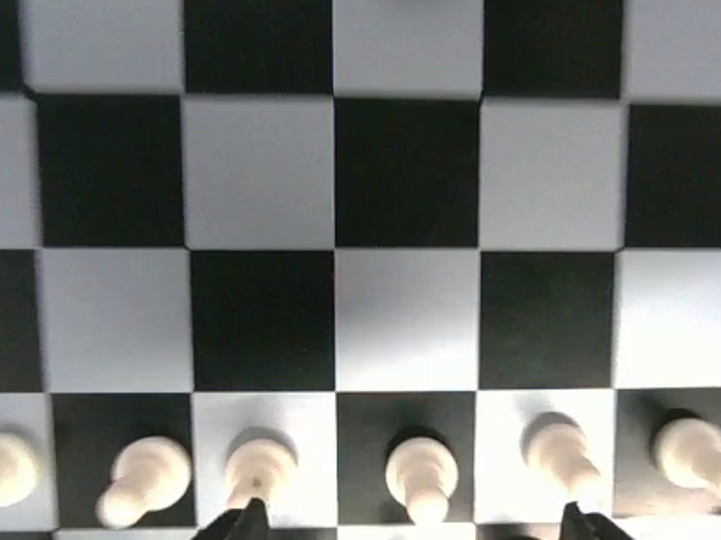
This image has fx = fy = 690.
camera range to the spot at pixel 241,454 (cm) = 14.8
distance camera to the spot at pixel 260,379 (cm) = 15.2
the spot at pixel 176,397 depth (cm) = 15.3
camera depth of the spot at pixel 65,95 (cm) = 14.9
